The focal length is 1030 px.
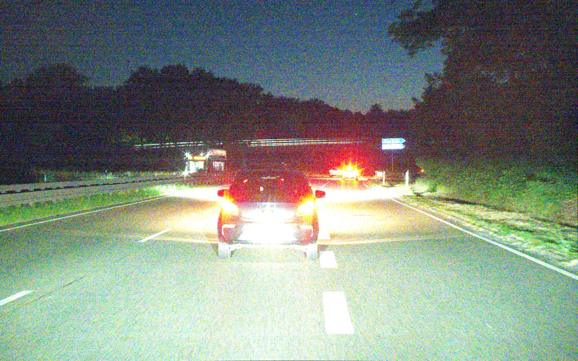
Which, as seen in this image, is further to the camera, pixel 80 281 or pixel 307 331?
pixel 80 281

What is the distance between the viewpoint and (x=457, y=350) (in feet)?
28.5

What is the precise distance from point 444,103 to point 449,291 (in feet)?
159

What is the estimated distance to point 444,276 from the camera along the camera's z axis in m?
14.6

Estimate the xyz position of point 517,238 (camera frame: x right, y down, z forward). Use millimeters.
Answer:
(4641, 1233, 20743)

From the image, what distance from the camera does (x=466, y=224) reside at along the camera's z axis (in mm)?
27203

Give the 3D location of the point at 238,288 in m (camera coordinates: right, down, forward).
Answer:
(-0.62, 1.41, 13.17)

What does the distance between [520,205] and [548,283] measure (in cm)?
1918

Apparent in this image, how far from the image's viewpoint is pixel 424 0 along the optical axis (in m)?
49.7

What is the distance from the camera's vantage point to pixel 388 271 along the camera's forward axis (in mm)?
15186

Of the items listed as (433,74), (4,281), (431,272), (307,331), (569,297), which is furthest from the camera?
(433,74)

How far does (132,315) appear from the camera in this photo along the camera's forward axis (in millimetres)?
10686

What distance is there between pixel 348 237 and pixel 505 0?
13099 millimetres

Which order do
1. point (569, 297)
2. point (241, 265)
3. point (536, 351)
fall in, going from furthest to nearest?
point (241, 265) > point (569, 297) > point (536, 351)

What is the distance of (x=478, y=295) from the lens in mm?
12387

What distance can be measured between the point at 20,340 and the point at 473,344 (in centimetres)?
400

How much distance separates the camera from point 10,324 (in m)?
10.0

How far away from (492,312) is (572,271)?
15.5 ft

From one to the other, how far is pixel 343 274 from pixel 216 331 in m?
5.36

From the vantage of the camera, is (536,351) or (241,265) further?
(241,265)

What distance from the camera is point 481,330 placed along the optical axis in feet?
32.1

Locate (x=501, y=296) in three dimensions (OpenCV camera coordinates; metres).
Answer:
(2.56, 1.42, 12.28)

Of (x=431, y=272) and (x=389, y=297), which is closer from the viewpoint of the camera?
(x=389, y=297)
